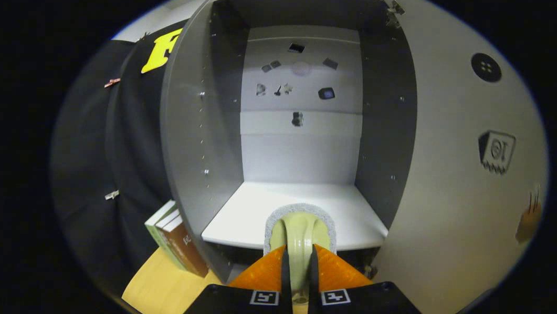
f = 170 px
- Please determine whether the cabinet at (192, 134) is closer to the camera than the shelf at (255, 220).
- yes
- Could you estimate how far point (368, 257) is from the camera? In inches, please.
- Around 10.5 inches.
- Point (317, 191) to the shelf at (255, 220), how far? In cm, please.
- They're about 20.3 centimeters apart.
